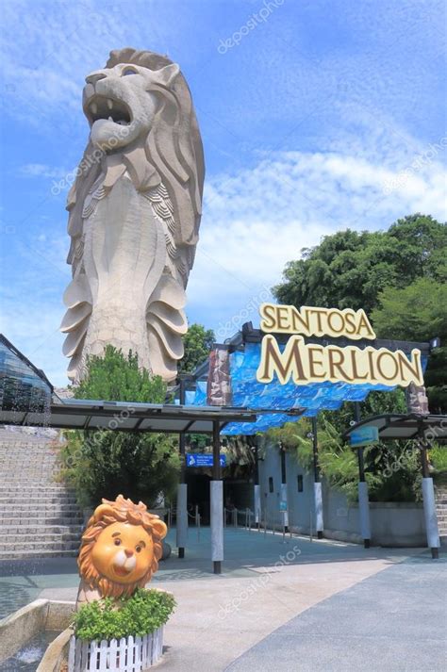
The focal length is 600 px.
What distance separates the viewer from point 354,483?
17.8 meters

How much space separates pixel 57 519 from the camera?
15.0 m

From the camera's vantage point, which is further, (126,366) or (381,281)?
(381,281)

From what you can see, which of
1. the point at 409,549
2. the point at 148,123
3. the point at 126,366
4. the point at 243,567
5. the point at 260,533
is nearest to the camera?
the point at 243,567

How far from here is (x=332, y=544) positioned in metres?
17.8

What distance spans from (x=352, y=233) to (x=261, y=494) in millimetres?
20002

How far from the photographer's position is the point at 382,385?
554 inches

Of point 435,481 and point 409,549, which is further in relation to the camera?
point 435,481

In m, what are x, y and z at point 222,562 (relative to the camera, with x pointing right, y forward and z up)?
(-0.03, 12.41, -4.72)

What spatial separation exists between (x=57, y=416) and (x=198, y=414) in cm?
284

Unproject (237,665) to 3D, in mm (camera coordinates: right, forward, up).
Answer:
(129, 5617, -3115)

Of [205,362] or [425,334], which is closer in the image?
[205,362]

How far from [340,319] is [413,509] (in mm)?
5899

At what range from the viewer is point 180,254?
3162 cm

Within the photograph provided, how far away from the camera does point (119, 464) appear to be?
48.7 ft

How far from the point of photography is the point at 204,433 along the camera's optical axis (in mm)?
14672

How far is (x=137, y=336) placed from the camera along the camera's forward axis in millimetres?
27750

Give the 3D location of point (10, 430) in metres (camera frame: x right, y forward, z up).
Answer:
(-9.09, 25.44, -4.03)

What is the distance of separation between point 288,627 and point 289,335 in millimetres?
7326

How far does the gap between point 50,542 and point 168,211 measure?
19915 millimetres

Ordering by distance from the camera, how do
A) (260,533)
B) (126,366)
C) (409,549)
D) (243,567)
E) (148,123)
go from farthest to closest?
(148,123) > (260,533) > (126,366) > (409,549) > (243,567)

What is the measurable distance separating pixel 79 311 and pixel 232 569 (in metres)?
20.4

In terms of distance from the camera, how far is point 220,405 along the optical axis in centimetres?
1207
